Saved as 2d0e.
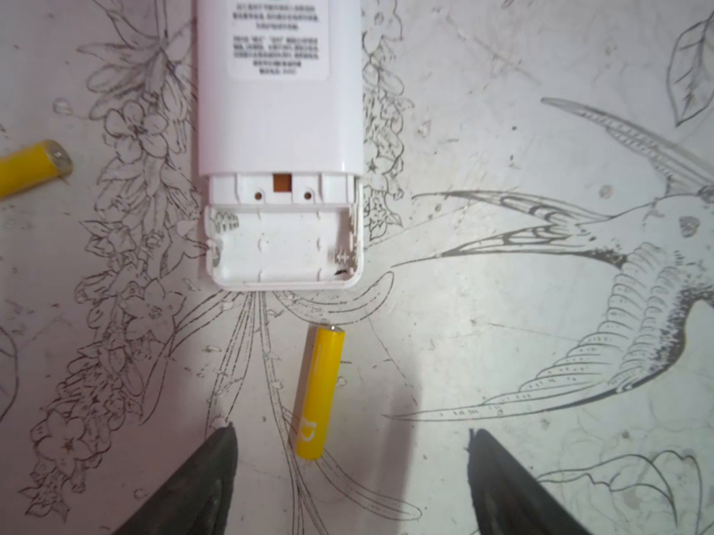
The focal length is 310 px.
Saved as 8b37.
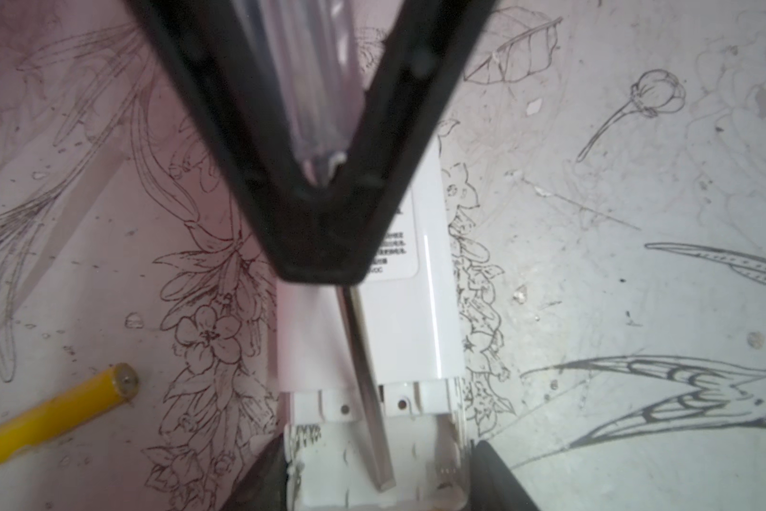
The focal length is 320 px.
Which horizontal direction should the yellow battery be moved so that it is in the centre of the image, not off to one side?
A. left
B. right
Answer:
B
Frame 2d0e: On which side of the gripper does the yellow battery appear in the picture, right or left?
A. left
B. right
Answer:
A
